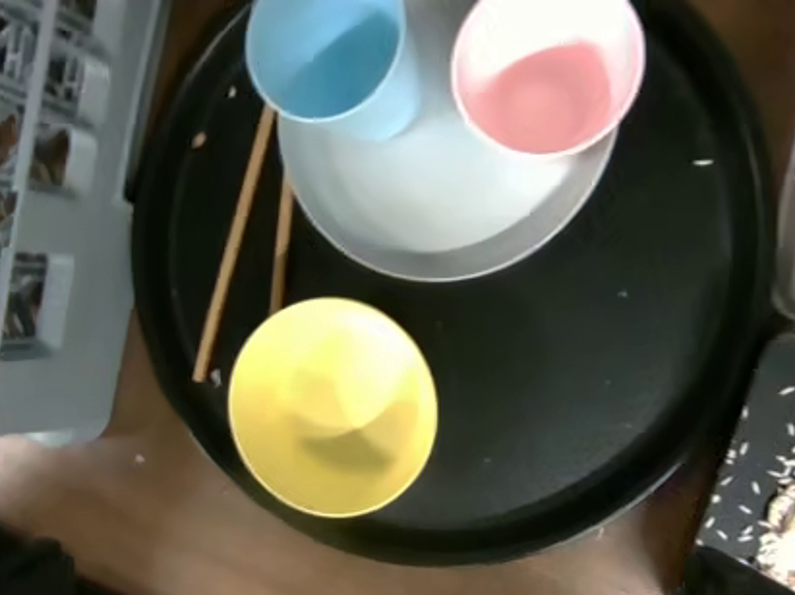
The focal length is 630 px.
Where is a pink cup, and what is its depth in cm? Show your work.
Position in the image: (550, 55)
Opposite edges: (451, 78), (641, 78)
Apparent size = 641 - 451 = 190 px
Actual size: about 7.7 cm
Depth = focal length * actual size / apparent size = 630 * 7.7 / 190 = 25.5 cm
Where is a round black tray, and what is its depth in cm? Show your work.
Position in the image: (588, 346)
Opposite edges: (137, 292), (769, 276)
Apparent size = sqrt((769 - 137)^2 + (292 - 276)^2) = 632 px
Actual size: about 36.3 cm
Depth = focal length * actual size / apparent size = 630 * 36.3 / 632 = 36.2 cm
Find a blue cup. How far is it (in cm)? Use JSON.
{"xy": [329, 47], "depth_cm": 31.0}
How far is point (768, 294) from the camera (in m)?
0.31
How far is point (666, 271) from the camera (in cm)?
33.5
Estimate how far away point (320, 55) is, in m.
0.31
